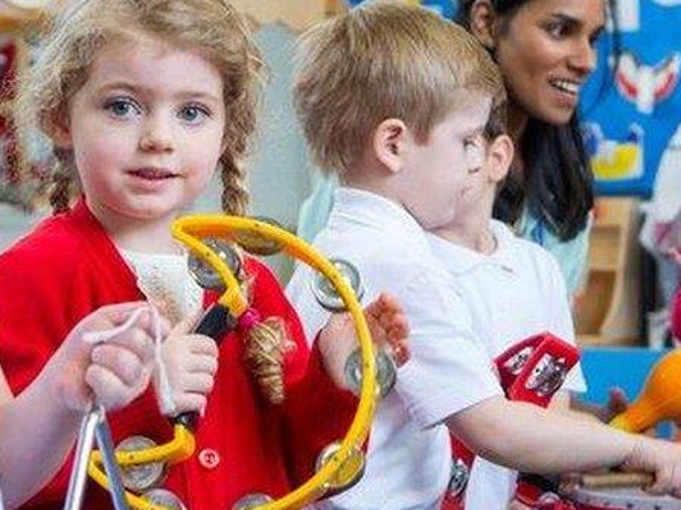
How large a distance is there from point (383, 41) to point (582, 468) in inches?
21.7

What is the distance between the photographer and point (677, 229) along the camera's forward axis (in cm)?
489

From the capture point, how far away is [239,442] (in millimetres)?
1446

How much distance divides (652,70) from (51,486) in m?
4.29

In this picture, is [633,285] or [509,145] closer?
[509,145]

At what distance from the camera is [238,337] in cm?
146

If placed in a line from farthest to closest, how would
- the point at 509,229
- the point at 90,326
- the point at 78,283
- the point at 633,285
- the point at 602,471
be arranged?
the point at 633,285
the point at 509,229
the point at 602,471
the point at 78,283
the point at 90,326

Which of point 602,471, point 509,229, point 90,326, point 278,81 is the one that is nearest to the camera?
point 90,326

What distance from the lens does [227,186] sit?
1595 millimetres

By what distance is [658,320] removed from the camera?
4.81 meters

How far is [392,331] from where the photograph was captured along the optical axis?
146cm

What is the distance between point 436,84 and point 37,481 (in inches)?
29.1

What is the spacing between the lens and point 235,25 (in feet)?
5.02

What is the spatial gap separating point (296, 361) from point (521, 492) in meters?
0.58

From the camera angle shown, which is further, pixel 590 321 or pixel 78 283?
pixel 590 321

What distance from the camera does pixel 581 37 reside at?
8.13ft

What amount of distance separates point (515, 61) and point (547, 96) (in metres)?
0.08

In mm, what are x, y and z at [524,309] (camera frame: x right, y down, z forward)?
(237, 71, 1961)

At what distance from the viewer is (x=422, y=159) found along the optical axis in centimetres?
178

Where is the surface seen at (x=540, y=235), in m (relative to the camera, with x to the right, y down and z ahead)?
(0.34, -0.03, 2.59)

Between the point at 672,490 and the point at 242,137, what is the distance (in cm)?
61

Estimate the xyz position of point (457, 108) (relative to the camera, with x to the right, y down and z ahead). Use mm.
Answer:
(137, -171, 1786)

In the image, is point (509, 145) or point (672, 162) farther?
point (672, 162)
